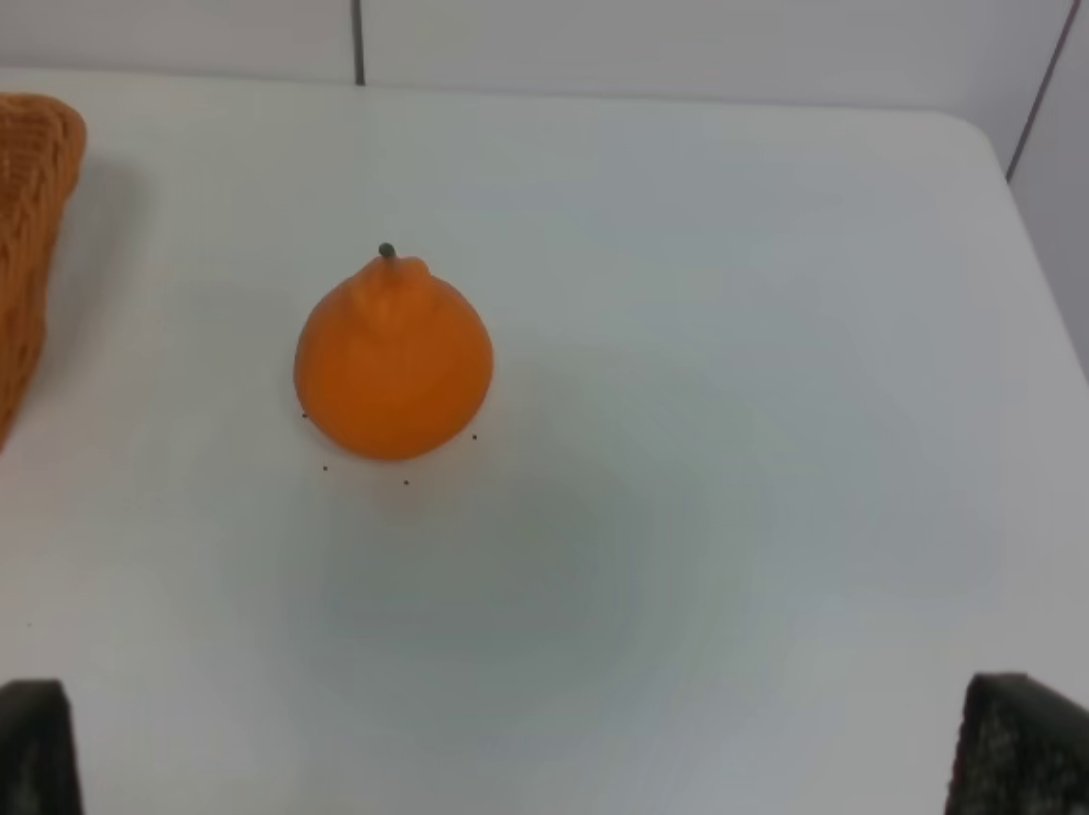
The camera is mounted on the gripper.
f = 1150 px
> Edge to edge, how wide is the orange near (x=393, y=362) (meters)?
0.081 meters.
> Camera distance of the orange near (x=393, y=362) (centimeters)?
44.9 centimeters.
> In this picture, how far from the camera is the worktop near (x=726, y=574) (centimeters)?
44.8 centimeters.
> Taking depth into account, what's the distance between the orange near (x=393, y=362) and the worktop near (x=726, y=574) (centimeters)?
15.4 centimeters.
